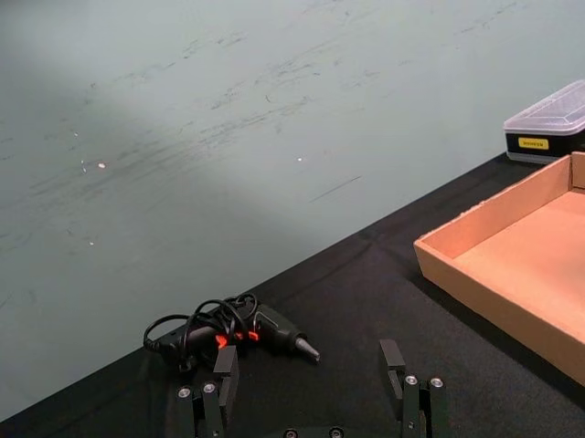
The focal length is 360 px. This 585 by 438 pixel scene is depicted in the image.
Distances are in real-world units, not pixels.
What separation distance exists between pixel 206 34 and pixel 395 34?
1.148 ft

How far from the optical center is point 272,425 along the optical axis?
261mm

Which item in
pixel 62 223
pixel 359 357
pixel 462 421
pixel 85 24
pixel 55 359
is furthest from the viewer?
pixel 55 359

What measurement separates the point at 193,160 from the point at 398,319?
0.443 metres

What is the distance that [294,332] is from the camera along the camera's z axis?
12.41 inches

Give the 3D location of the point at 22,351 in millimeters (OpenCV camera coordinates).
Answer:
(-461, 235, 605)

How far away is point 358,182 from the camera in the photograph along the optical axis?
0.741m

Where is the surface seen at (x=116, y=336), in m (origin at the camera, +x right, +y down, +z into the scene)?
(-0.324, 0.225, 0.652)

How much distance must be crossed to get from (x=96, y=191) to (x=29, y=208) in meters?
0.098

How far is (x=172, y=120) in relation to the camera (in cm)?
58.9

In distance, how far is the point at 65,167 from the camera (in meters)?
0.555

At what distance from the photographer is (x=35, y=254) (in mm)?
572

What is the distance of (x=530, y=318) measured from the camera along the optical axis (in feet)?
0.749

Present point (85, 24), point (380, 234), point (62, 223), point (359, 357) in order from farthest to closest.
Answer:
point (62, 223) > point (85, 24) > point (380, 234) > point (359, 357)

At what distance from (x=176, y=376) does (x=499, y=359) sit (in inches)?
10.49

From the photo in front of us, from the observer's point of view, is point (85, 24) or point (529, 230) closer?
point (529, 230)

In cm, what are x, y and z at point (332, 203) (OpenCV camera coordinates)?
(7.8, -2.1, 73.2)

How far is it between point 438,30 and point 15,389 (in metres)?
1.013

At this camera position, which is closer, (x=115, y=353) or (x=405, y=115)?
(x=115, y=353)

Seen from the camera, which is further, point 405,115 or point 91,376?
point 405,115

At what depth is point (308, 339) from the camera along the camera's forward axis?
0.325m

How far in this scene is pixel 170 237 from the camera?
0.637 meters

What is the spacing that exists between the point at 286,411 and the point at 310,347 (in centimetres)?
5.3
